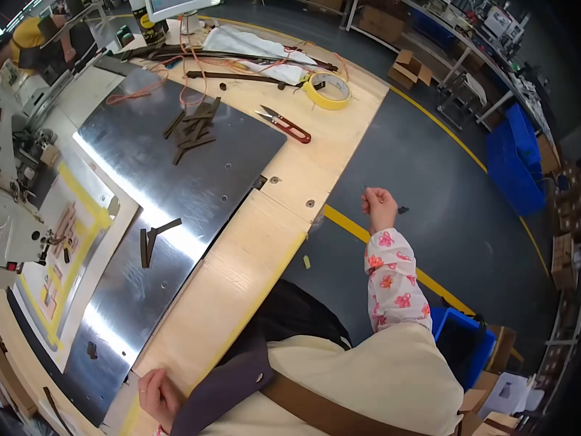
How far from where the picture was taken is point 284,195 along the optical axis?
0.346 meters

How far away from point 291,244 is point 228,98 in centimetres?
29.9

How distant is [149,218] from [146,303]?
134 millimetres

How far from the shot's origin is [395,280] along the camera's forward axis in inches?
13.76

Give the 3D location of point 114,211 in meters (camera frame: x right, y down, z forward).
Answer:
(-0.294, -0.010, 0.288)

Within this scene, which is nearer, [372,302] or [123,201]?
[123,201]

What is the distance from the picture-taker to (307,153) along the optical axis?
0.367 meters

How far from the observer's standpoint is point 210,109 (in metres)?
0.351

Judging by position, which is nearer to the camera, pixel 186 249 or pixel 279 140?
pixel 186 249

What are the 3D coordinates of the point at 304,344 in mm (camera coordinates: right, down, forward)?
(26, 205, 322)

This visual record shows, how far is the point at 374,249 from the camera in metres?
0.383

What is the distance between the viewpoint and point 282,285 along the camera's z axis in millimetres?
519

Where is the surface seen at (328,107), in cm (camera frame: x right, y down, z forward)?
(7.9, -21.9, 40.0)

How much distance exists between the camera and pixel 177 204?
310 millimetres

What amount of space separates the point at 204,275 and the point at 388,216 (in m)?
0.345

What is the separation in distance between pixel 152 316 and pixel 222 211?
201 mm

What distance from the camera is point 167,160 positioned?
32.3 cm

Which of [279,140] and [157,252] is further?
[279,140]

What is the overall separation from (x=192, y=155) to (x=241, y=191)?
4.18 inches

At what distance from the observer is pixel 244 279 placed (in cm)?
30.7

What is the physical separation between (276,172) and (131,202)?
248 millimetres
